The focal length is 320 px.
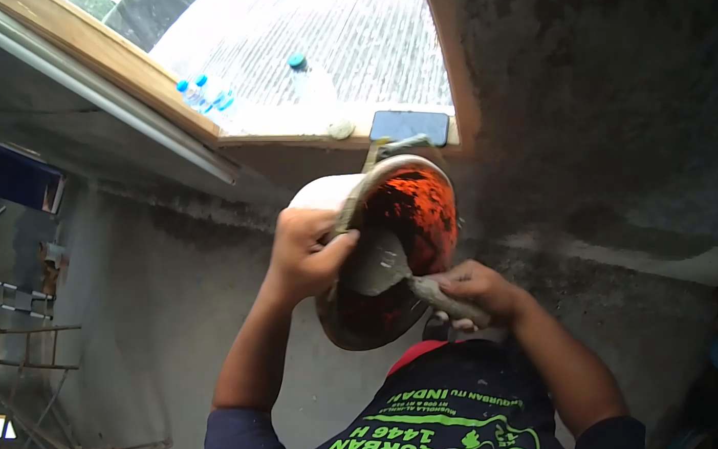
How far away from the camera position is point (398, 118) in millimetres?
666

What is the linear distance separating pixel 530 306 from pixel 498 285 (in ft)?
0.193

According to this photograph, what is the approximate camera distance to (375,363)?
147.3 centimetres

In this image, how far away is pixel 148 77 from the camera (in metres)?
0.581

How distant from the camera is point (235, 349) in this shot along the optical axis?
1.192 ft

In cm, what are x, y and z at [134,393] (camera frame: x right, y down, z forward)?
(-174.0, 138.5, 178.4)

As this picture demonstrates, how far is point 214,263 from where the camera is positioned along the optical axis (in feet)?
6.071

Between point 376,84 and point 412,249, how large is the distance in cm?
149.5

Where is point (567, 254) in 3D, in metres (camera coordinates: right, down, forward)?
(0.950, 0.131, 1.196)

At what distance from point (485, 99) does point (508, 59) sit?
9.7cm

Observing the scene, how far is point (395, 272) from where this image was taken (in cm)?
40.6

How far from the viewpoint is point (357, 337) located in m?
0.442

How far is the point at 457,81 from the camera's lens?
39.6 cm

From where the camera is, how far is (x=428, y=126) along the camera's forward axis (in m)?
0.674

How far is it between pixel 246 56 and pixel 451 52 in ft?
8.407

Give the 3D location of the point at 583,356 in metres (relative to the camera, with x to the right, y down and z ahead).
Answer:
(0.320, 0.177, 0.327)
